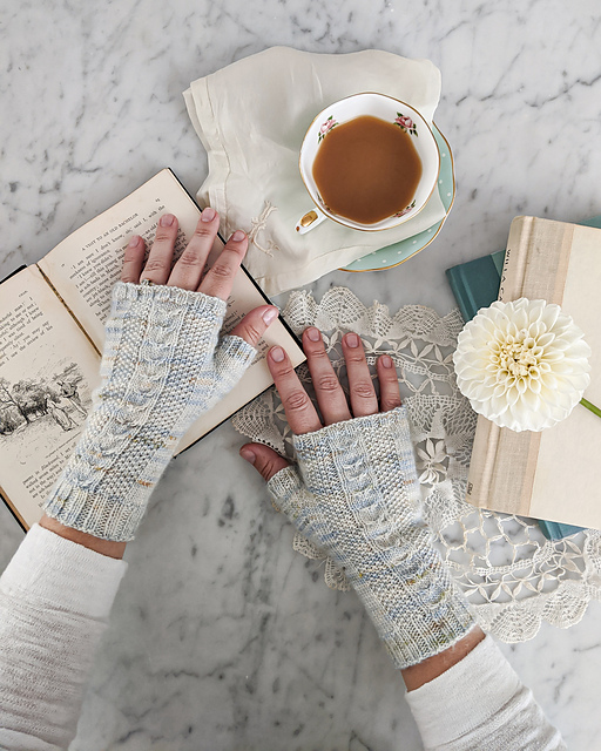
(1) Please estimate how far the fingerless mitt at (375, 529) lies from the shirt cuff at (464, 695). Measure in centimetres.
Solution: 12.9 cm
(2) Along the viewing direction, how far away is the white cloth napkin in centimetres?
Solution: 56.9 cm
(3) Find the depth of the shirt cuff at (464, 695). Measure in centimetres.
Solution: 52.8 cm
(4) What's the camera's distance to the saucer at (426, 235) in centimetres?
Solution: 56.6 cm
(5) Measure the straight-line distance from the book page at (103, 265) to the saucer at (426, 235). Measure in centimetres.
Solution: 24.6 cm
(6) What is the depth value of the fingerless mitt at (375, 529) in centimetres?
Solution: 55.1 cm
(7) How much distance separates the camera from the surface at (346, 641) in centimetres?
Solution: 58.8 cm
